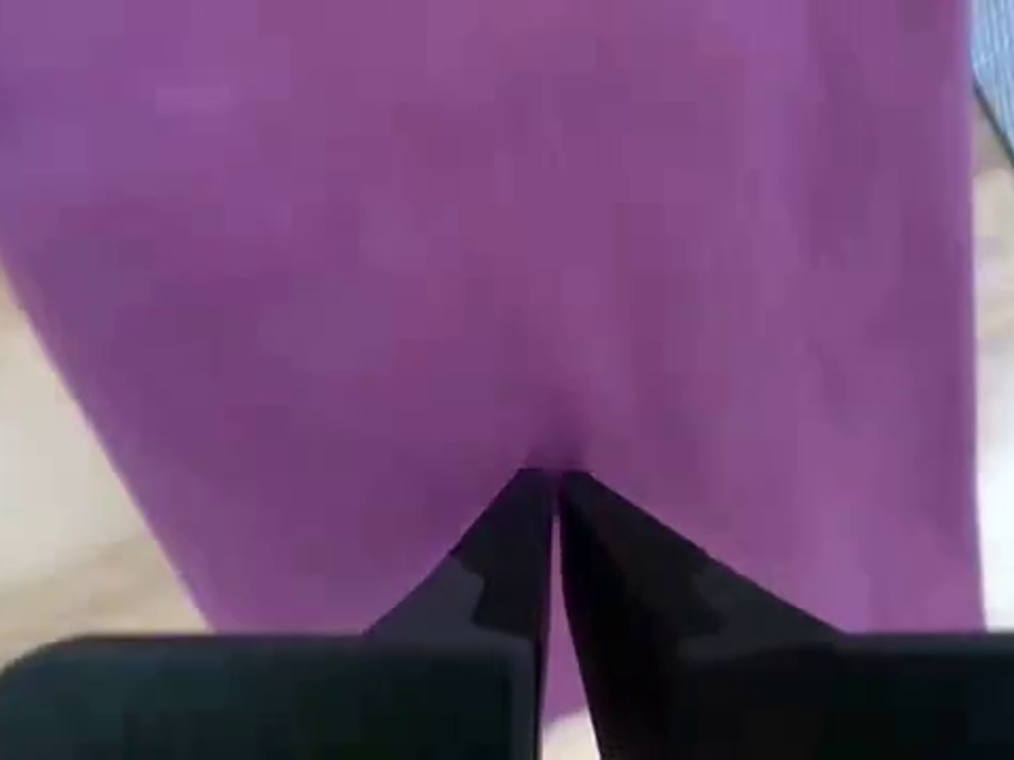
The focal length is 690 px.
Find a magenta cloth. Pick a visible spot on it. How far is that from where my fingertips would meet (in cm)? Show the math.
Where the fingertips would meet: pixel (563, 504), depth ≈ 11.0 cm
Magenta cloth: pixel (451, 252), depth ≈ 10.2 cm
Forward = object depth − fingertip depth = 10.2 − 11.0 = -0.8 cm
Right of the fingertips ≈ -1.7 cm
Down from the fingertips ≈ -3.9 cm
Distance = √(forward² + right² + down²) = √((-0.8)² + (-1.7)² + (-3.9)²) = 4.3 cm
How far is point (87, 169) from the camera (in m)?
0.093
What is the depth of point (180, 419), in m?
0.108
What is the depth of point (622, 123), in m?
0.099
